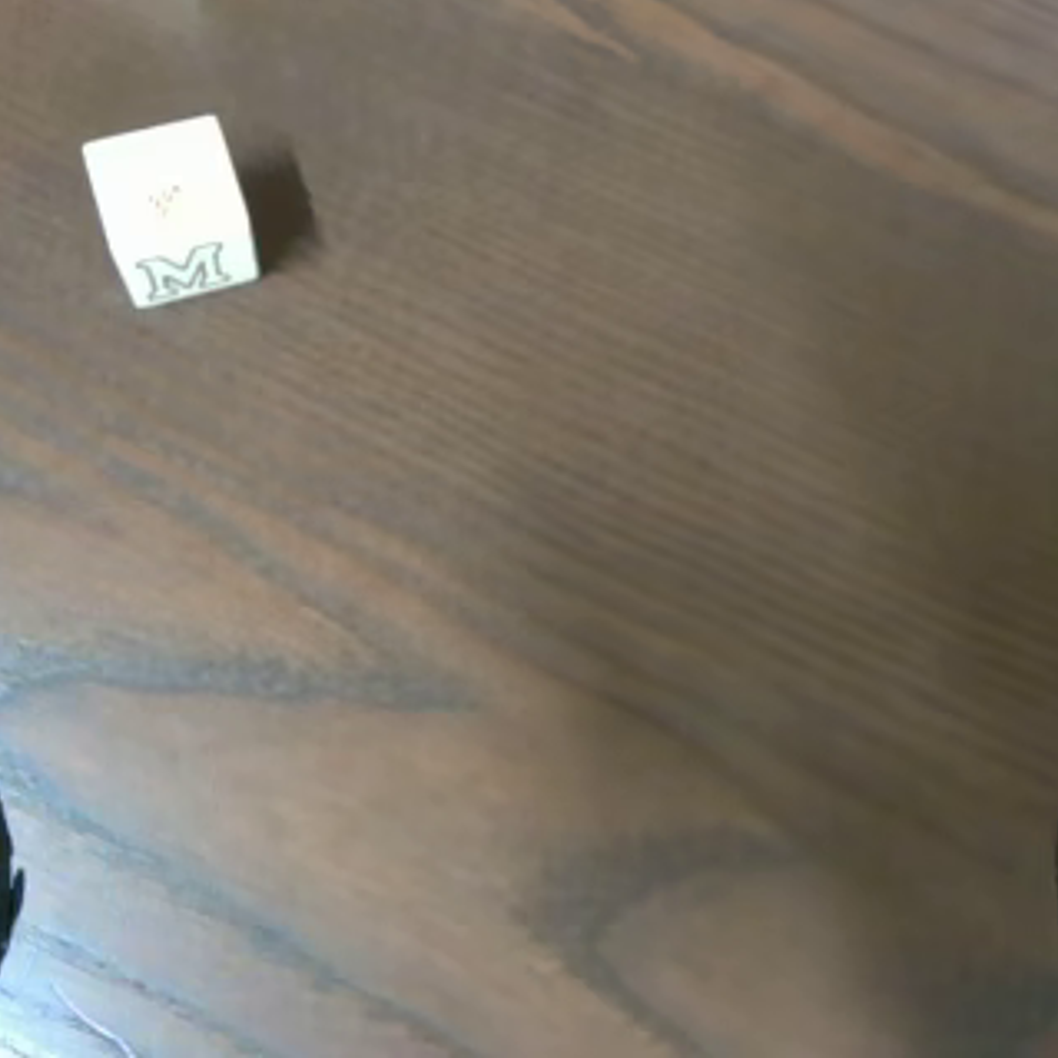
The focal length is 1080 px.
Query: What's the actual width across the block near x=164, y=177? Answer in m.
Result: 0.030
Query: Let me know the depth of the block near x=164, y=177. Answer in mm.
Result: 238
